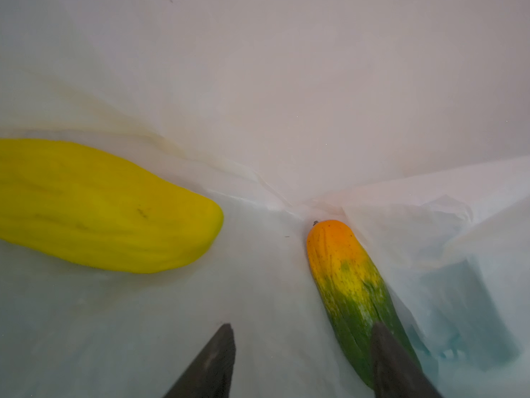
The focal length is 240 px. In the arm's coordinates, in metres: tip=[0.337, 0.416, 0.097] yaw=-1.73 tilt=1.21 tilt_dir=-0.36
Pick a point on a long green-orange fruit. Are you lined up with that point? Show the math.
Long green-orange fruit: at (354, 295)
Spot straight below the gripper: (237, 365)
Gap right in the picture ≈ 0.071 m
Gap up in the picture ≈ 0.040 m
Picture right, in the arm's axes = (cos(yaw), sin(yaw)) = (cos(-1.73), sin(-1.73)) = (-0.159, -0.987)
Picture up, in the arm's axes = (-sin(yaw), cos(yaw)) = (0.987, -0.159)
Move = gap right × picture right + gap up × picture up = 0.071 × (-0.159, -0.987) + 0.040 × (0.987, -0.159) = (0.028, -0.076) m
New position = tip + move = (0.337, 0.416) + (0.028, -0.076) = (0.365, 0.340) m
Distance to move = √(0.028² + (-0.076)²) = 0.081 m
Lined up (within 0.02 m)? 0.081 ≥ 0.02, so no
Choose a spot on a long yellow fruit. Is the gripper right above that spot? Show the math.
Long yellow fruit: at (61, 198)
Spot straight below the gripper: (237, 365)
Gap right in the picture ≈ -0.106 m
Gap up in the picture ≈ 0.052 m
Picture right, in the arm's axes = (cos(yaw), sin(yaw)) = (cos(-1.73), sin(-1.73)) = (-0.159, -0.987)
Picture up, in the arm's axes = (-sin(yaw), cos(yaw)) = (0.987, -0.159)
Move = gap right × picture right + gap up × picture up = -0.106 × (-0.159, -0.987) + 0.052 × (0.987, -0.159) = (0.068, 0.096) m
New position = tip + move = (0.337, 0.416) + (0.068, 0.096) = (0.405, 0.512) m
Distance to move = √(0.068² + 0.096²) = 0.118 m
Lined up (within 0.02 m)? 0.118 ≥ 0.02, so no
